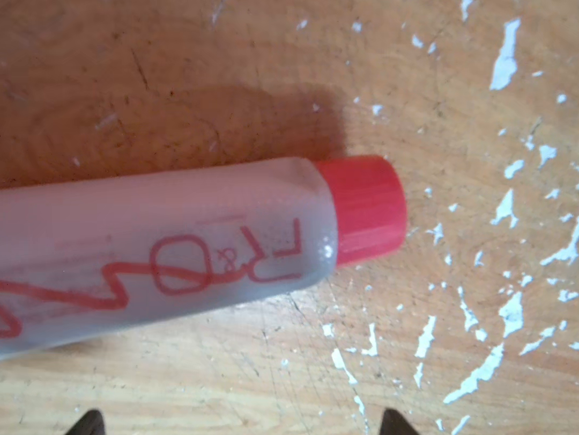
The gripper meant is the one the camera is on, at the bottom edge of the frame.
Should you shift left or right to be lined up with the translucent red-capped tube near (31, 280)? Left.
